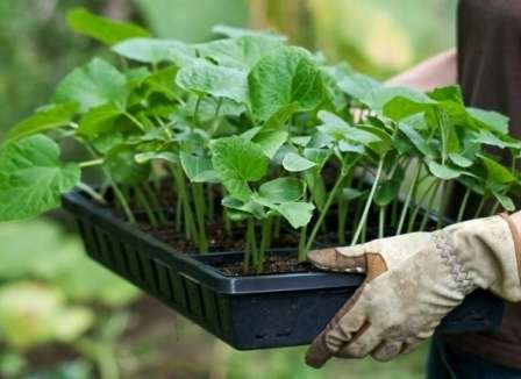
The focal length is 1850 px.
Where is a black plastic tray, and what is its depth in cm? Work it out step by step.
Pixel: (237, 297)
Opposite edges: (87, 251), (492, 328)
Size in pixels = √((492 − 87)² + (328 − 251)²) = 412 px
Actual size ≈ 38.5 cm
Distance from the camera = focal length × actual size / size in pixels = 1850 × 38.5 / 412 = 172.9 cm
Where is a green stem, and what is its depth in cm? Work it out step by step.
Pixel: (326, 208)
Opposite edges: (306, 252), (343, 163)
Size in pixels = √((343 − 306)² + (252 − 163)²) = 96 px
Actual size ≈ 9.3 cm
Distance from the camera = focal length × actual size / size in pixels = 1850 × 9.3 / 96 = 179.2 cm
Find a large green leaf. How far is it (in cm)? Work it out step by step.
Pixel: (238, 50)
Opposite edges: (199, 54), (282, 43)
Size in pixels = √((282 − 199)² + (54 − 43)²) = 84 px
Actual size ≈ 8.4 cm
Distance from the camera = focal length × actual size / size in pixels = 1850 × 8.4 / 84 = 185.0 cm
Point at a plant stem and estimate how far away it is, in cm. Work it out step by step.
Pixel: (368, 204)
Opposite edges: (354, 244), (383, 158)
Size in pixels = √((383 − 354)² + (244 − 158)²) = 91 px
Actual size ≈ 8.8 cm
Distance from the camera = focal length × actual size / size in pixels = 1850 × 8.8 / 91 = 178.9 cm
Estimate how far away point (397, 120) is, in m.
1.76
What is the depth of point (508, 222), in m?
1.71
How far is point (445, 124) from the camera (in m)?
1.75
